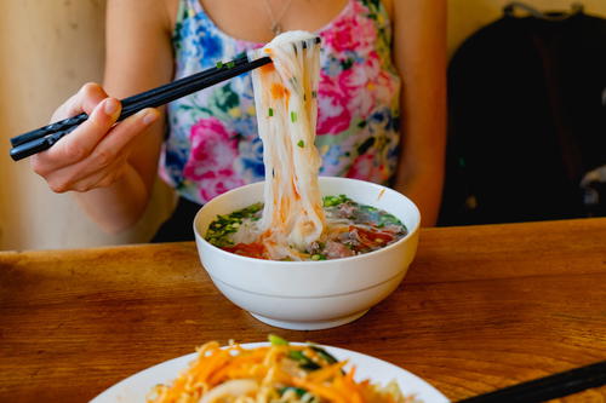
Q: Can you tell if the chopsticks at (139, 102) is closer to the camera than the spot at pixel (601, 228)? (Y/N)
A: Y
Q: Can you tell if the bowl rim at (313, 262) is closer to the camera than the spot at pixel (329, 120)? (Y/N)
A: Y
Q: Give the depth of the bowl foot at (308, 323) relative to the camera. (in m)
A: 0.697
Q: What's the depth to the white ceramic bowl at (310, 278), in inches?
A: 25.9
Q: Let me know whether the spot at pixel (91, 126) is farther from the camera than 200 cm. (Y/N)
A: N
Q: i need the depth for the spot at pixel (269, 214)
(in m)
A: 0.779
